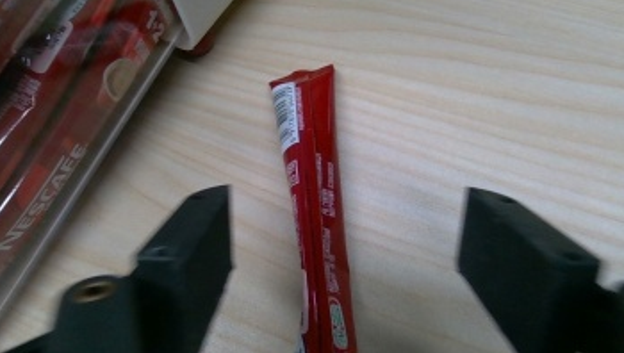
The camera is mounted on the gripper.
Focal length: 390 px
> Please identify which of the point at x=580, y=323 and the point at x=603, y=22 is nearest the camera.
The point at x=580, y=323
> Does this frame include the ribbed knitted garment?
No
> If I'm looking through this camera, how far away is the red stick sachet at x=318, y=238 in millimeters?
About 123 mm
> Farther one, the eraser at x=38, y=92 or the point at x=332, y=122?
No eraser in view
